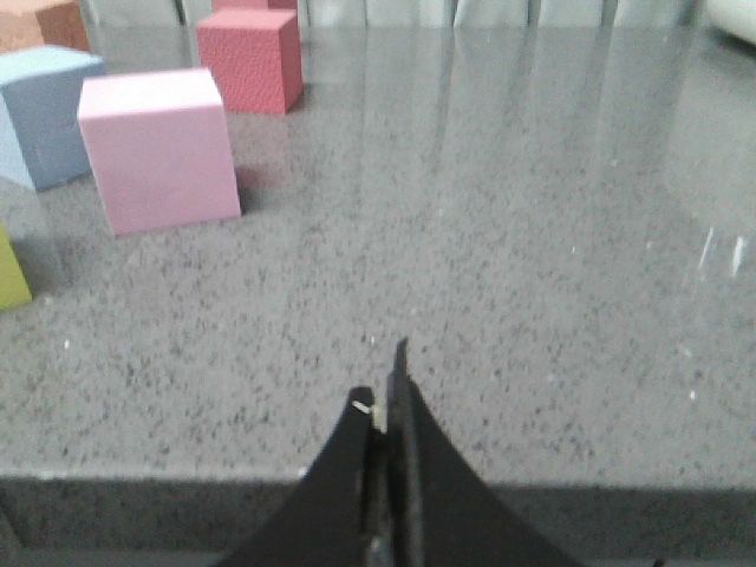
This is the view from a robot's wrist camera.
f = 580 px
Input: Is the pink cube at (154, 126) positioned less than 4.6 inches from the arm's fingertips?
Output: no
Input: How much approach distance remains between the fingertips and the blue block? In inches, please. Round it.
Output: around 9 inches
Input: Is the gripper more to the left than the blue block is?
Output: no
